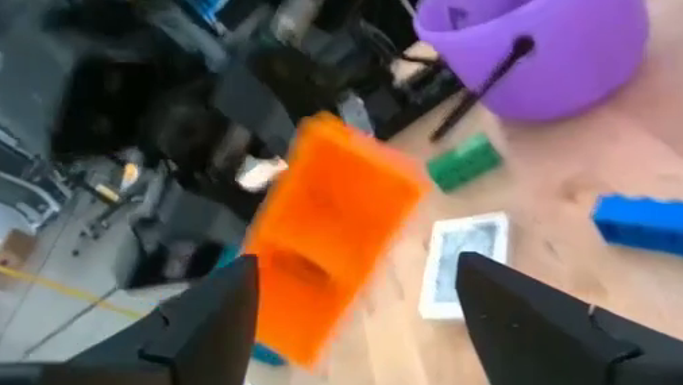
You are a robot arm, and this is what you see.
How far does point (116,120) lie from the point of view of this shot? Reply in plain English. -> 0.167 meters from the camera.
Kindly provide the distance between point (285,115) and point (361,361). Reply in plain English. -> 0.292 meters or so.
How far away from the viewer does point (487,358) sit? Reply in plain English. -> Somewhere near 0.093 meters.
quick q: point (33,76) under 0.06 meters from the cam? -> No
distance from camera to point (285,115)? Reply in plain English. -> 0.159 meters or so.
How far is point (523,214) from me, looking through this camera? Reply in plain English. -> About 0.378 meters from the camera.
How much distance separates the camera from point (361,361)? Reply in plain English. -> It's about 0.388 meters away.
